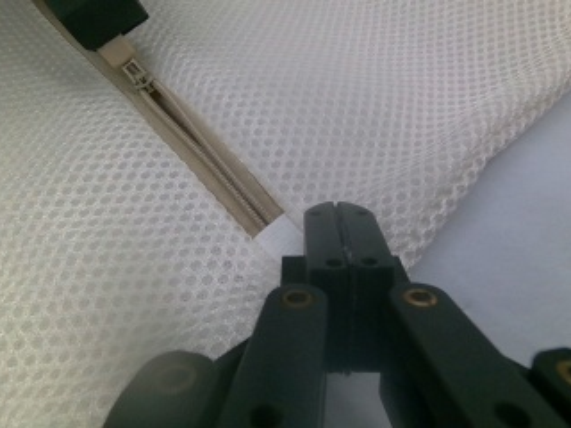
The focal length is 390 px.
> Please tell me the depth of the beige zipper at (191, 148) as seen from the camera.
0.110 metres
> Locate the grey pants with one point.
not in view
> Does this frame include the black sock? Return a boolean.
false
